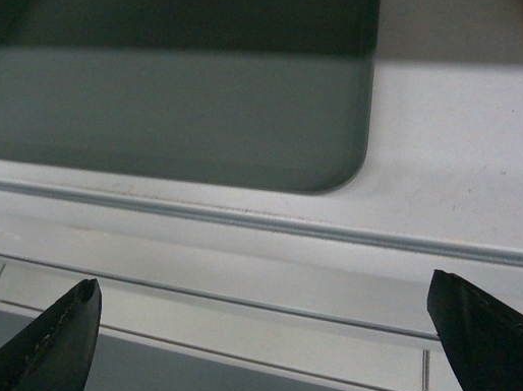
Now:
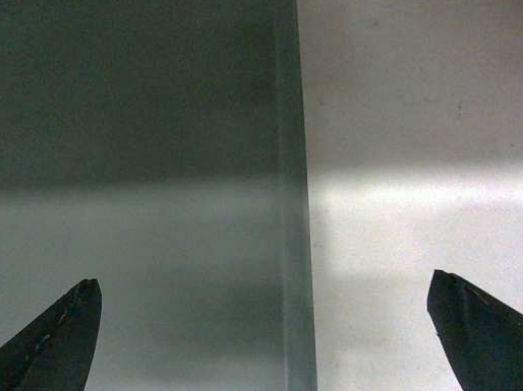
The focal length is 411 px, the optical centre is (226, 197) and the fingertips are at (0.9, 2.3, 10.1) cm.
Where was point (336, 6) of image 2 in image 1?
out of view
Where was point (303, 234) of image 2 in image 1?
[369, 81]
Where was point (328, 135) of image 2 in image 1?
[389, 44]
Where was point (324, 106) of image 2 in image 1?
[389, 30]
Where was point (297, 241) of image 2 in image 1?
[365, 83]
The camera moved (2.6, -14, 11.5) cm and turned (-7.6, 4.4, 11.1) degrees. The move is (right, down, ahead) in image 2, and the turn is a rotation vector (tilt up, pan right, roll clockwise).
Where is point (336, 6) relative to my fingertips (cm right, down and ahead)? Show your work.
Same point in image 1: out of view, so can't triangulate
Estimated depth ≈ 18.0 cm
Right of the camera = (x - centre x) · depth / focal length = (336 - 226) · 18.0 / 411 = 4.8 cm
Down from the camera = (y - centre y) · depth / focal length = (6 - 197) · 18.0 / 411 = -8.4 cm
From the fingertips = (right, down, depth) - fingertips = (4.8, -8.4, 18.0) - (0.9, 2.3, 10.1) = (3.9, -10.7, 7.9) cm
Would the fingertips close on that exact spot? no
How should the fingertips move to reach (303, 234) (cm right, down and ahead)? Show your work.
Same point in image 1: (369, 81)
Lens distortion: small
With the camera's turn undone = (369, 81) rotated by (7.6, -4.4, -11.1) degrees = (310, -1)
Shift in y = -1 - 234 = -235 px
Pixels from centre = -1 - 197 = -198 px
Depth = (focal length · move down - pixels from centre · move ahead) / shift = (411 · (-14) - (-198) · 11.5) / (-235) = (-5754 - (-2277)) / (-235) = -3477 / (-235) = 14.8 cm
Right of the camera = (x - centre x) · depth / focal length = (303 - 226) · 14.8 / 411 = 2.8 cm
Down from the camera = (y - centre y) · depth / focal length = (234 - 197) · 14.8 / 411 = 1.3 cm
From the fingertips = (right, down, depth) - fingertips = (2.8, 1.3, 14.8) - (0.9, 2.3, 10.1) = (1.9, -1.0, 4.7) cm
Would the fingertips close on that exact spot? no
